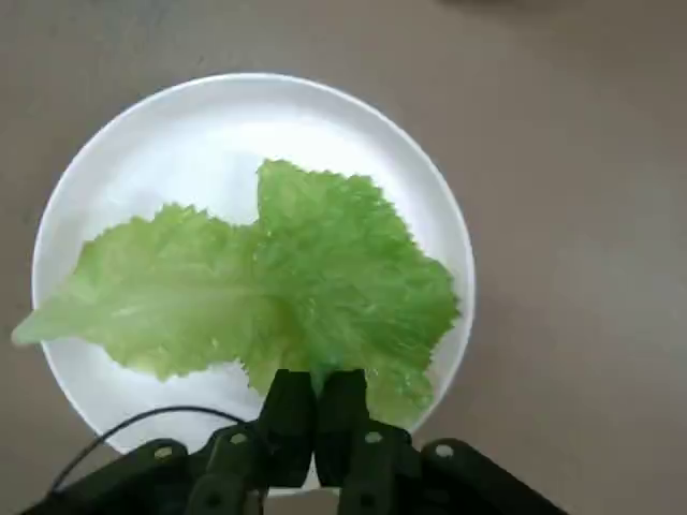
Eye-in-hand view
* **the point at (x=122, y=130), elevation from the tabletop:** 1.9 cm
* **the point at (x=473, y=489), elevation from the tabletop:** 12.1 cm
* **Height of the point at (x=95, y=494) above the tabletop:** 11.6 cm
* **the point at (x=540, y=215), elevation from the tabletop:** 0.0 cm
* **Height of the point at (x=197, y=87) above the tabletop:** 2.1 cm
